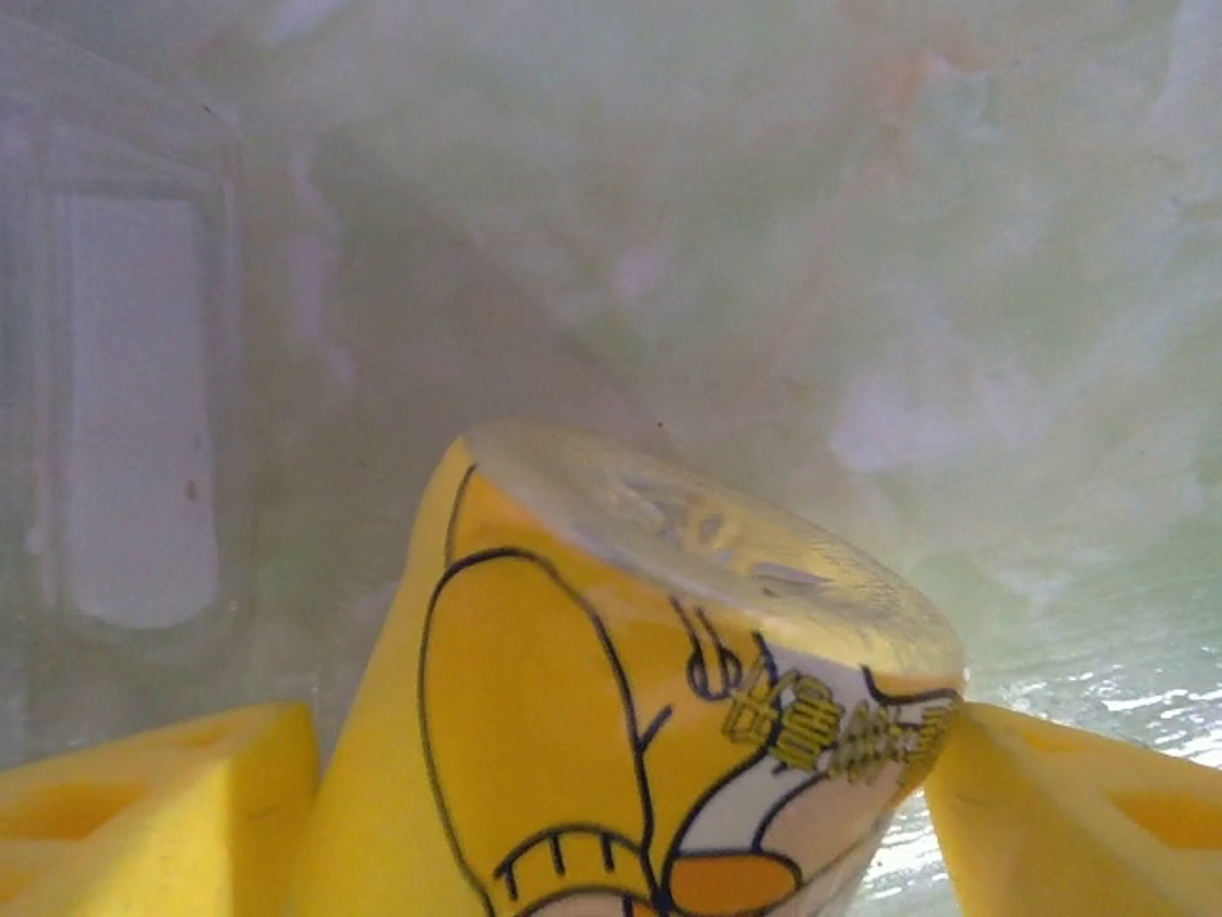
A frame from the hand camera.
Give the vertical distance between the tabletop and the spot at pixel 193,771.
2.5 in.
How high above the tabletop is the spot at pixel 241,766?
2.3 in.
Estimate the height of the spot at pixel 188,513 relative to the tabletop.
0.0 in.
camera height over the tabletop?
4.9 in.
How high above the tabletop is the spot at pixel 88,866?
3.0 in.
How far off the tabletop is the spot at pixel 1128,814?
2.4 in.
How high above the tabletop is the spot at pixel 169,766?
2.5 in.
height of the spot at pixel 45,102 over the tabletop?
0.0 in.
